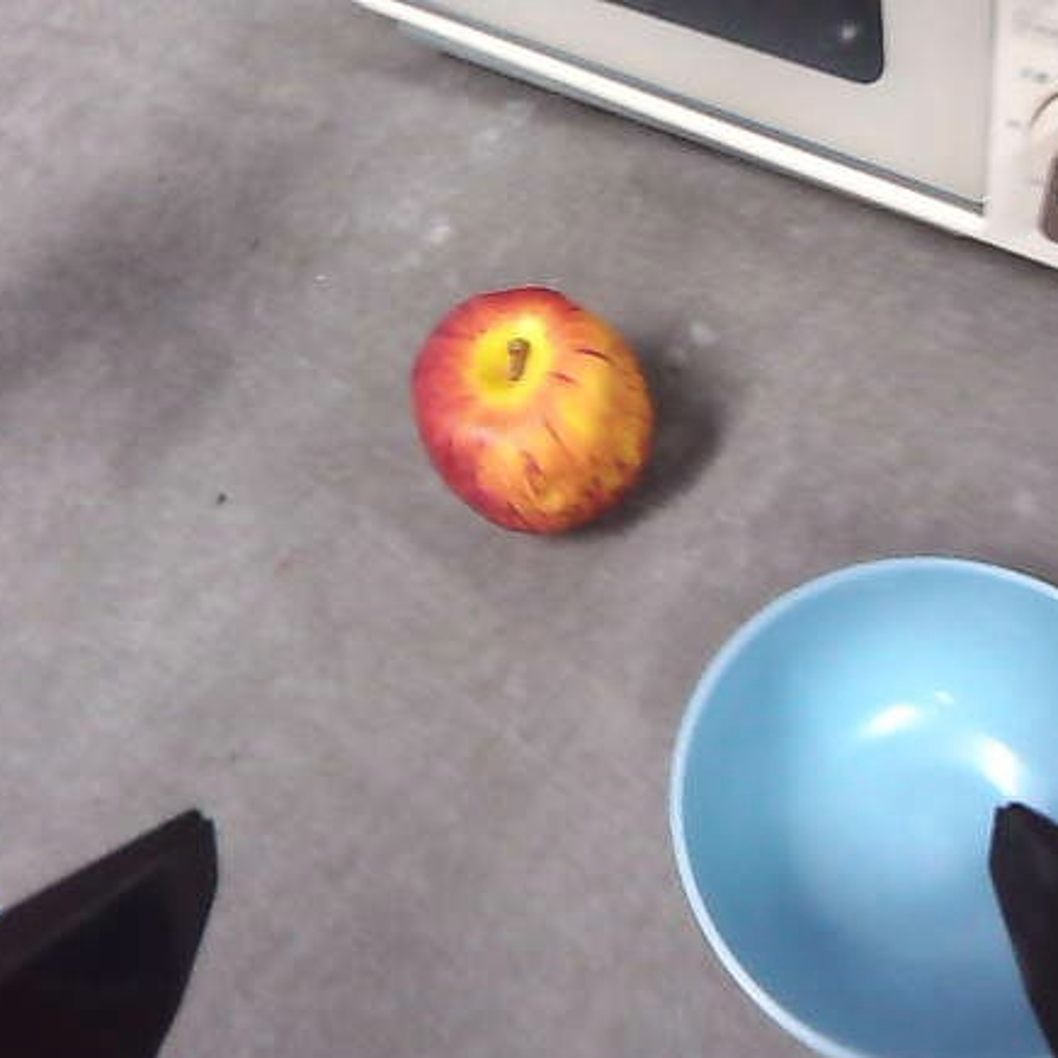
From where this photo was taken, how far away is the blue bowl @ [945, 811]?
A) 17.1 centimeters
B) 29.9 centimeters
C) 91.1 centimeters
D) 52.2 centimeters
B

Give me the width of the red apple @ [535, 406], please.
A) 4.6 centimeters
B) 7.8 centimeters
B

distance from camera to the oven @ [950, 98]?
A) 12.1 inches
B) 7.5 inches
A

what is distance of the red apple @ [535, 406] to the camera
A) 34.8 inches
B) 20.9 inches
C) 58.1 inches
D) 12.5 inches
D

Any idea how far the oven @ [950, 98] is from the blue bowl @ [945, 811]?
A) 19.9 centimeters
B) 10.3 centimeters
A

